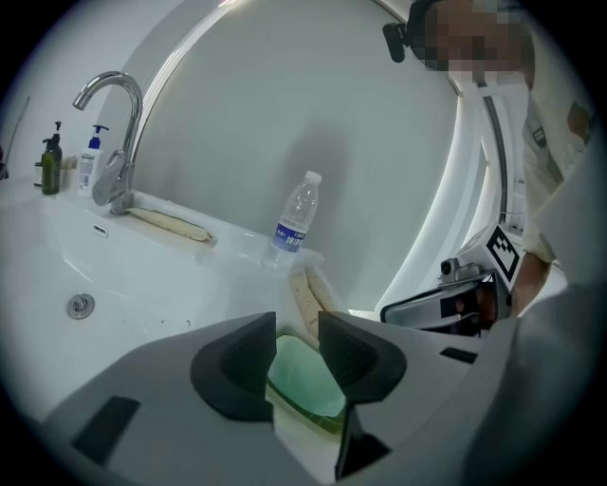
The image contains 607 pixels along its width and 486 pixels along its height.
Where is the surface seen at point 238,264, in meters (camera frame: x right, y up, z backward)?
(-0.128, -0.046, -0.273)

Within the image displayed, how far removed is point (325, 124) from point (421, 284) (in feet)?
3.500

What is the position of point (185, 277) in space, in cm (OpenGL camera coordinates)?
(-19.8, -6.1, -20.1)

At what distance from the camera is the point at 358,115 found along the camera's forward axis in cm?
45.1

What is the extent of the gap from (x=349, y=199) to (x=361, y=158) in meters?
0.187

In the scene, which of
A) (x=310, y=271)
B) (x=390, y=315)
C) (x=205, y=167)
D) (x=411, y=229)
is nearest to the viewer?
(x=390, y=315)

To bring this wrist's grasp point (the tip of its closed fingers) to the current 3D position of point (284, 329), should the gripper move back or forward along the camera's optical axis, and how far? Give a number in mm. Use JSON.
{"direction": "forward", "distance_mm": 41}

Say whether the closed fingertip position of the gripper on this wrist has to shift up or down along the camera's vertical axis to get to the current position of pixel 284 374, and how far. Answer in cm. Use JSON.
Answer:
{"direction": "down", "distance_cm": 7.3}

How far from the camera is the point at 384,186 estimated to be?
0.601 meters

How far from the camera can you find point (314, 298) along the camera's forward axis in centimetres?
24.3

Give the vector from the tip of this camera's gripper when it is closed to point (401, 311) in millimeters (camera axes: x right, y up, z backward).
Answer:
(94, -18, -10)

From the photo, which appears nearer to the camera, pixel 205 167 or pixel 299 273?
pixel 299 273

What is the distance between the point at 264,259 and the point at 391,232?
2.342ft

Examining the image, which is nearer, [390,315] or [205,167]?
[390,315]

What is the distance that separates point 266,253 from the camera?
0.296 metres

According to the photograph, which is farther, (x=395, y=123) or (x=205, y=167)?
(x=395, y=123)

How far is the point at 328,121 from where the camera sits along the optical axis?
0.442 meters

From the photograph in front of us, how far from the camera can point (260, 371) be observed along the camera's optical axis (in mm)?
73

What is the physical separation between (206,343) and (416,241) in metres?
1.132

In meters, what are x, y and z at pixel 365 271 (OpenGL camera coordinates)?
(0.367, -0.169, -0.777)

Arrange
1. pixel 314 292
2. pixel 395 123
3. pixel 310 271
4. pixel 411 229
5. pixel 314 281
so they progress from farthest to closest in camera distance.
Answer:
pixel 411 229 > pixel 395 123 > pixel 310 271 > pixel 314 281 > pixel 314 292

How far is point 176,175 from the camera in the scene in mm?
385

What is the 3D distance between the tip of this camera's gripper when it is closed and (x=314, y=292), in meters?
0.166

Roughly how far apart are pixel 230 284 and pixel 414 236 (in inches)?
40.56

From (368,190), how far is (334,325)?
643mm

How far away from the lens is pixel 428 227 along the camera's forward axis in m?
0.755

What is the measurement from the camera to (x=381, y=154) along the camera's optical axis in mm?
537
